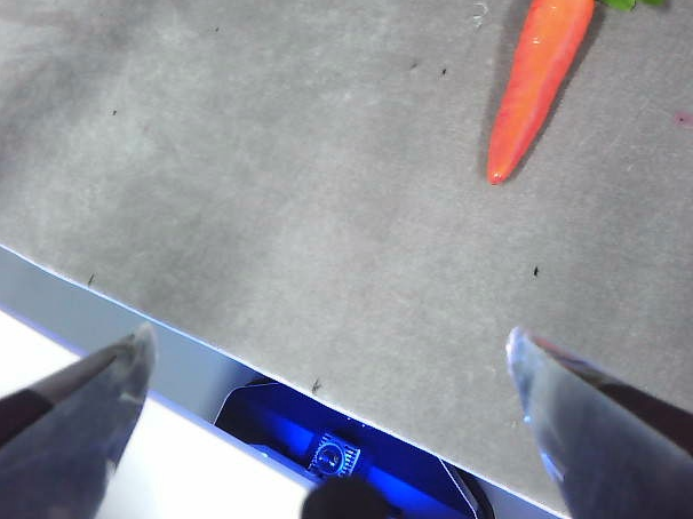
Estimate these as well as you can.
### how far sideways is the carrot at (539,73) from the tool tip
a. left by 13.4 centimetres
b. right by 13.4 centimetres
b

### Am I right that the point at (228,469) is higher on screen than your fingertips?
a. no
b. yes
a

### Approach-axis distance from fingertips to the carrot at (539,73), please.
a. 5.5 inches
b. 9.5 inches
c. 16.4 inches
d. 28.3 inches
b

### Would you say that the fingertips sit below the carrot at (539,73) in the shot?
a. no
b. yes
b

